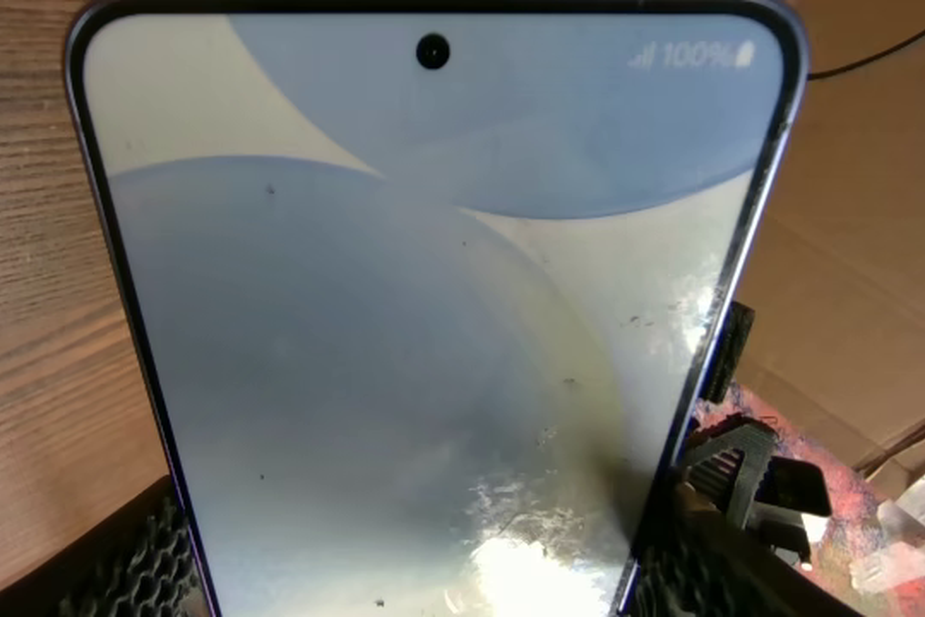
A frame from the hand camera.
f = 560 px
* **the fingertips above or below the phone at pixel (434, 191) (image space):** below
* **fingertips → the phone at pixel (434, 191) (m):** 0.06
